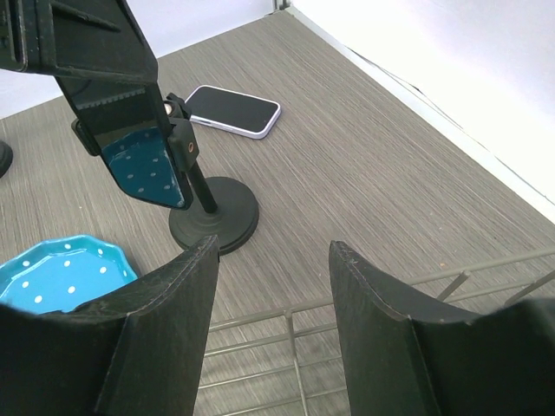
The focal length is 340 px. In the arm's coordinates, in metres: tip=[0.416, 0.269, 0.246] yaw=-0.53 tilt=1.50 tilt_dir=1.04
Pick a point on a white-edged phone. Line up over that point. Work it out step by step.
White-edged phone: pixel (249, 116)
Going straight down, the gripper lands at: (286, 359)
Error right in the picture ≈ -0.053 m
Error up in the picture ≈ 0.338 m
Picture right, in the arm's axes = (cos(yaw), sin(yaw)) = (cos(-0.53), sin(-0.53)) = (0.863, -0.506)
Picture up, in the arm's axes = (-sin(yaw), cos(yaw)) = (0.506, 0.863)
Move = error right × picture right + error up × picture up = -0.053 × (0.863, -0.506) + 0.338 × (0.506, 0.863) = (0.125, 0.319) m
Target = tip + move = (0.416, 0.269) + (0.125, 0.319) = (0.541, 0.588) m
Length of the move = √(0.125² + 0.319²) = 0.343 m
Already lined up (within 0.02 m)? 0.343 ≥ 0.02, so no
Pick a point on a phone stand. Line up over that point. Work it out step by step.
Phone stand: pixel (222, 211)
Going straight down, the gripper lands at: (286, 359)
Error right in the picture ≈ -0.076 m
Error up in the picture ≈ 0.164 m
Picture right, in the arm's axes = (cos(yaw), sin(yaw)) = (cos(-0.53), sin(-0.53)) = (0.863, -0.506)
Picture up, in the arm's axes = (-sin(yaw), cos(yaw)) = (0.506, 0.863)
Move = error right × picture right + error up × picture up = -0.076 × (0.863, -0.506) + 0.164 × (0.506, 0.863) = (0.017, 0.180) m
Target = tip + move = (0.416, 0.269) + (0.017, 0.180) = (0.433, 0.449) m
Length of the move = √(0.017² + 0.180²) = 0.181 m
Already lined up (within 0.02 m)? 0.181 ≥ 0.02, so no
